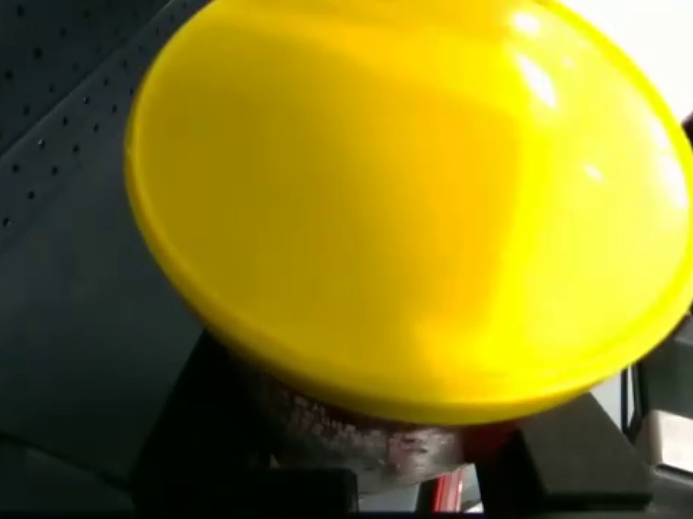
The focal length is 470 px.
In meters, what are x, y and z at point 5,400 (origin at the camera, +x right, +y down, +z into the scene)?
(-0.180, 0.074, 0.243)

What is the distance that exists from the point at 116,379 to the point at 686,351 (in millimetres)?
513

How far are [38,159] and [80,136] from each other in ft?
0.134

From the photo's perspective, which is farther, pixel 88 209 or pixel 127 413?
pixel 88 209

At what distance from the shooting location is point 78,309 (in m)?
0.278

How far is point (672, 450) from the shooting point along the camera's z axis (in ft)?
1.365

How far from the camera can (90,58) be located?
0.335 meters

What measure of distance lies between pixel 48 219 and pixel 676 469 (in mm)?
525

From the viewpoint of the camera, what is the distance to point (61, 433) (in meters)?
0.238

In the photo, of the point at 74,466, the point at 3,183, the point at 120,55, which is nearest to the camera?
the point at 74,466

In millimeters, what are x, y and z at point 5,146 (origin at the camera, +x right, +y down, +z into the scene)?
(-210, -70, 285)

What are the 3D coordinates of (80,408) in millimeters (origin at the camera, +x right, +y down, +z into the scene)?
(-142, 80, 246)

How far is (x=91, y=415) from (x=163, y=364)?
44 millimetres

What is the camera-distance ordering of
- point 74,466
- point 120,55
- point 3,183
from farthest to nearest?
point 120,55, point 3,183, point 74,466

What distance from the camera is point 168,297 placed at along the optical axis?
291 mm

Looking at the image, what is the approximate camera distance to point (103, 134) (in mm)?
364

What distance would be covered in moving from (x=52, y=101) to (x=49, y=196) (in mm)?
64

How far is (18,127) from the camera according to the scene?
29.1 cm

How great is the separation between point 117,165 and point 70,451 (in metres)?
0.209

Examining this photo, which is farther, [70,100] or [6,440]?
[70,100]

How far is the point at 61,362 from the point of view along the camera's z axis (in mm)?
258

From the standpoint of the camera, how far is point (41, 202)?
32.0 cm
